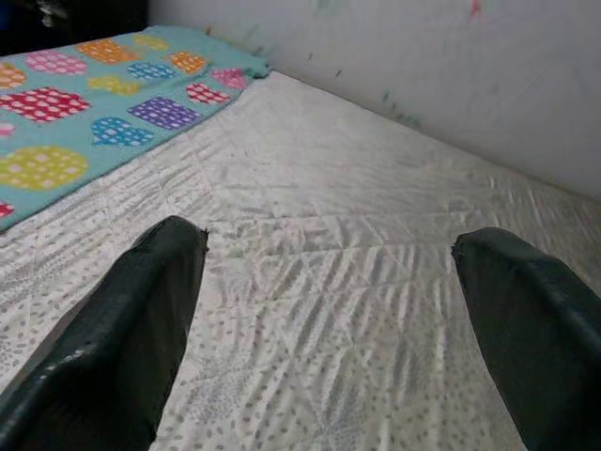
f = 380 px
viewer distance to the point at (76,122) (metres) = 0.774
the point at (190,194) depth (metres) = 0.700
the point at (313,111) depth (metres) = 1.169
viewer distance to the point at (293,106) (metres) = 1.152
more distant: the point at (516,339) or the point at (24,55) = point at (24,55)
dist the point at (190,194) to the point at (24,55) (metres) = 0.621
